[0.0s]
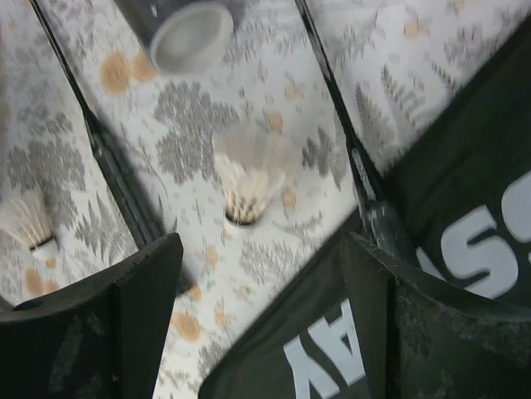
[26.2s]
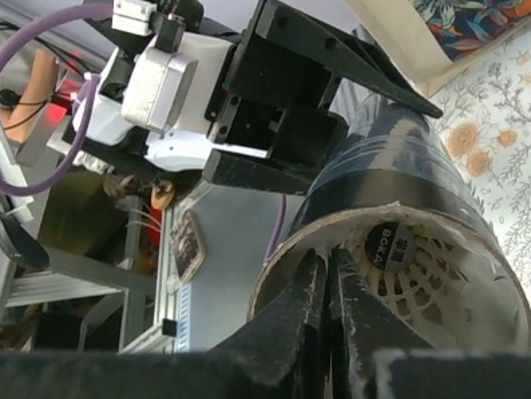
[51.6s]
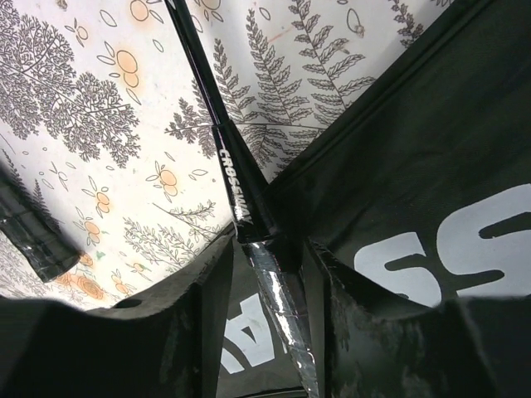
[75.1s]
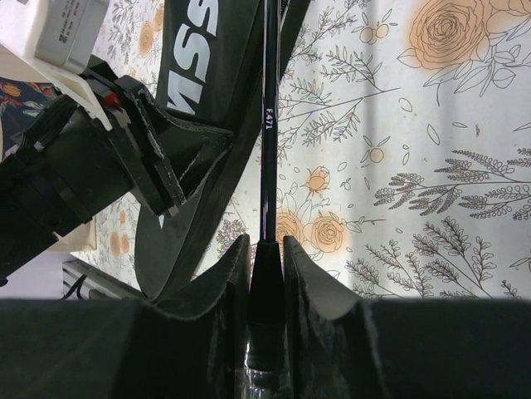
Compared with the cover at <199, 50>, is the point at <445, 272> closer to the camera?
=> yep
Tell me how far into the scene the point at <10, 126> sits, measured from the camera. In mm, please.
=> ~434 mm
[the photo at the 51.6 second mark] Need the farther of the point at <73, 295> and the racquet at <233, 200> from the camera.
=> the point at <73, 295>
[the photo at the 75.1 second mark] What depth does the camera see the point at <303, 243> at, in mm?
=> ~248 mm
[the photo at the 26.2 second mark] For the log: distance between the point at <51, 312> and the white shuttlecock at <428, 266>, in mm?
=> ~2987 mm
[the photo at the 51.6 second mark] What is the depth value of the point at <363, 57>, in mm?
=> ~113 mm
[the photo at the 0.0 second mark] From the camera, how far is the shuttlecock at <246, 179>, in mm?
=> ~225 mm
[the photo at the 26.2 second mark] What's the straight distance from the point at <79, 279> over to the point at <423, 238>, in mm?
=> ~2472 mm
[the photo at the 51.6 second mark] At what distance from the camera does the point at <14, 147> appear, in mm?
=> ~213 mm
